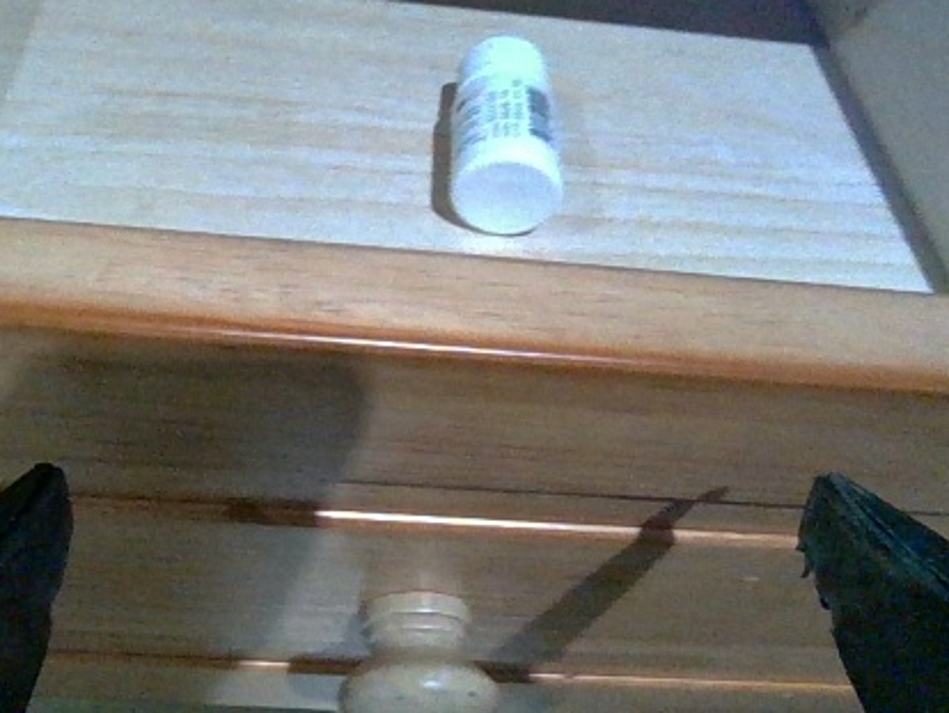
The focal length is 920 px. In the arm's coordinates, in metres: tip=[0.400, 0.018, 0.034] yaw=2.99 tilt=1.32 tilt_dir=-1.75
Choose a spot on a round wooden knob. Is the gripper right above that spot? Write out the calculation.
Round wooden knob: pixel (420, 663)
Where the gripper would land: (366, 703)
Gap right in the picture ~ 0.008 m
Gap up in the picture ~ 0.004 m
Picture right, in the arm's axes = (cos(yaw), sin(yaw)) = (cos(2.99), sin(2.99)) = (-0.989, 0.151)
Picture up, in the arm's axes = (-sin(yaw), cos(yaw)) = (-0.151, -0.989)
Move = gap right * picture right + gap up * picture up = 0.008 * (-0.989, 0.151) + 0.004 * (-0.151, -0.989) = (-0.009, -0.003) m
Target = tip + move = (0.400, 0.018) + (-0.009, -0.003) = (0.391, 0.015) m
Distance to move = sqrt((-0.009)**2 + (-0.003)**2) = 0.009 m
Lined up (within 0.02 m)? 0.009 < 0.02, so yes
